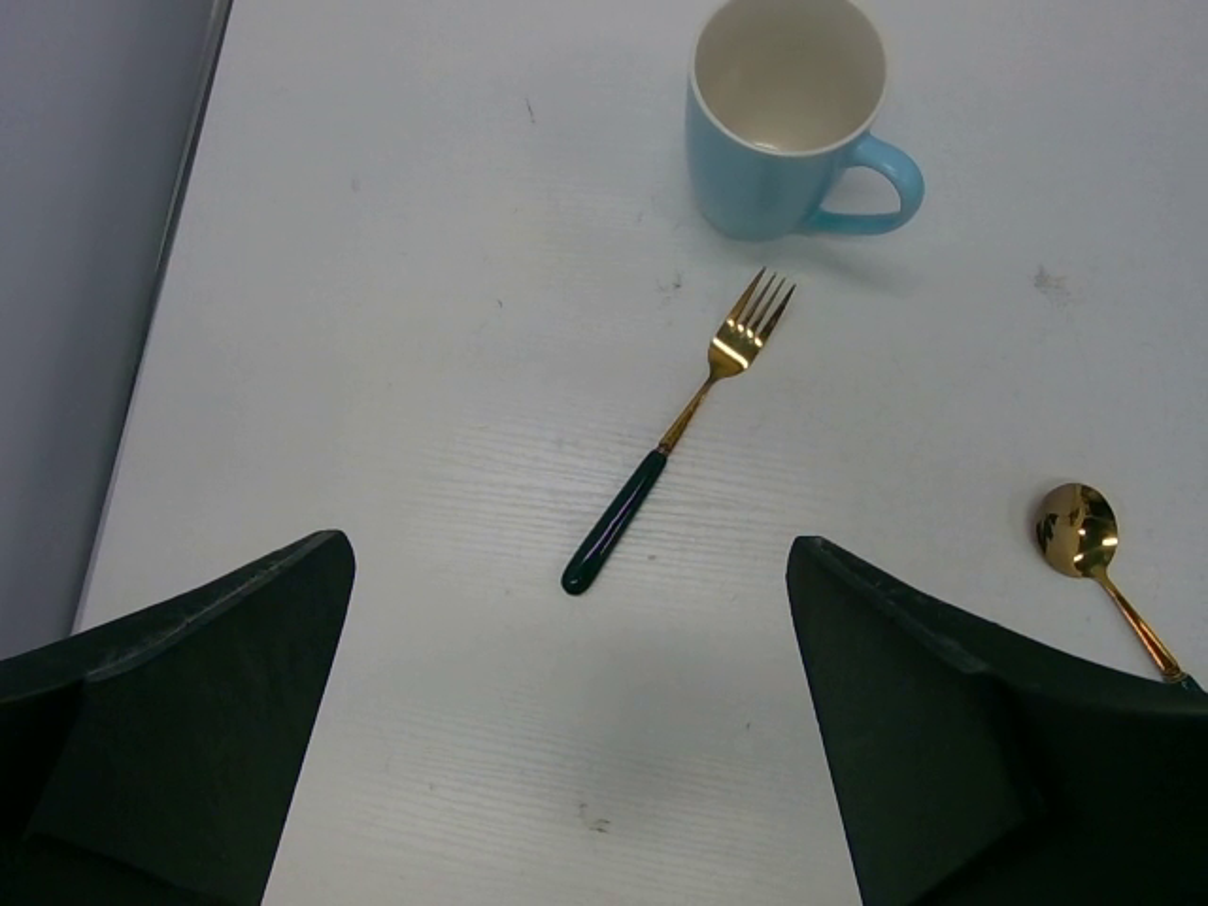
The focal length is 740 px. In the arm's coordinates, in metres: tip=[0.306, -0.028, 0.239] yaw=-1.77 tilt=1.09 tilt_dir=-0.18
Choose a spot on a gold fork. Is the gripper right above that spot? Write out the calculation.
Gold fork: at (682, 431)
Spot straight below the gripper: (603, 589)
Error right in the image ~ 0.040 m
Error up in the image ~ 0.079 m
Image right, in the arm's axes = (cos(yaw), sin(yaw)) = (cos(-1.77), sin(-1.77)) = (-0.198, -0.980)
Image up, in the arm's axes = (-sin(yaw), cos(yaw)) = (0.980, -0.198)
Move = error right * image right + error up * image up = 0.040 * (-0.198, -0.980) + 0.079 * (0.980, -0.198) = (0.070, -0.055) m
Goal = tip + move = (0.306, -0.028) + (0.070, -0.055) = (0.376, -0.083) m
Length of the move = sqrt(0.070**2 + (-0.055)**2) = 0.089 m
Lined up (within 0.02 m)? 0.089 >= 0.02, so no
